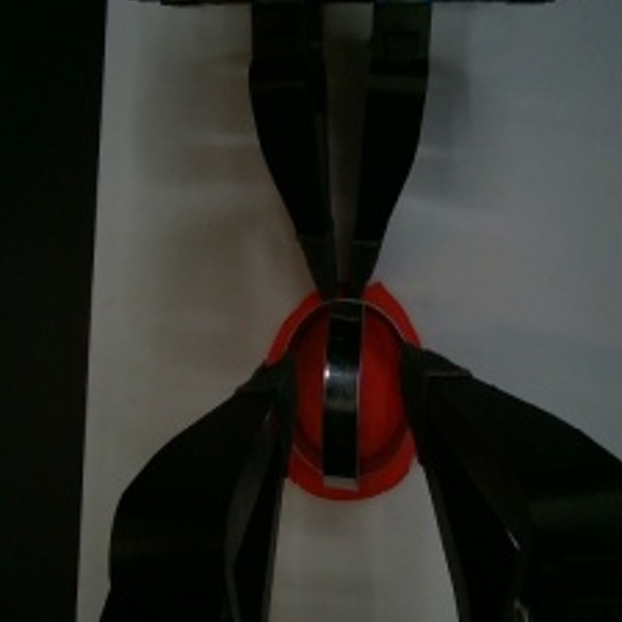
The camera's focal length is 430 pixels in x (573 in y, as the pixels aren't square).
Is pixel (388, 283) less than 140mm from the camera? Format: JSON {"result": false}
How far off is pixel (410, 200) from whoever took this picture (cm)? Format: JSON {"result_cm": 21.3}
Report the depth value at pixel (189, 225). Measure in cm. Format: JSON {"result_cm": 22.6}
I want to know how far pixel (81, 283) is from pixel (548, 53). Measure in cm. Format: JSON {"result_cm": 25.4}
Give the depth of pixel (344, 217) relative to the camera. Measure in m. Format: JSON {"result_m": 0.216}
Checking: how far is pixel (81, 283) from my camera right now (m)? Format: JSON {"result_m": 0.232}
